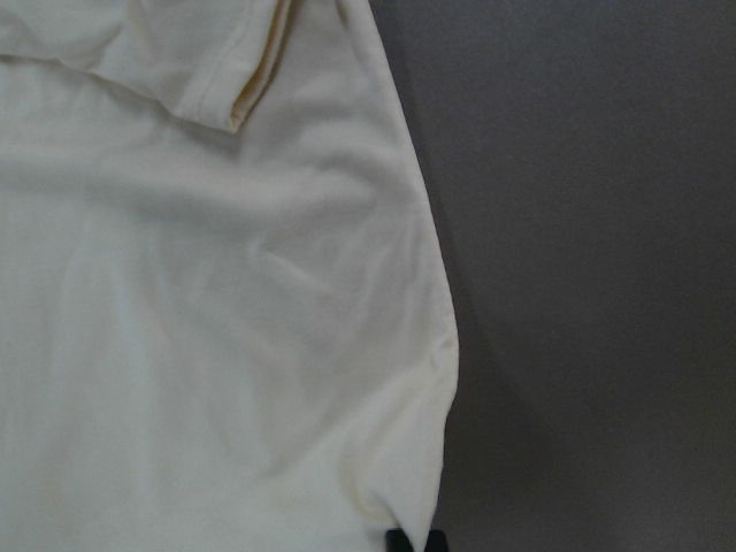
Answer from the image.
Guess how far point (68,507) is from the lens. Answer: about 206 millimetres
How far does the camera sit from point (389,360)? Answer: about 183 millimetres
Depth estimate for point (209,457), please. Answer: about 195 millimetres
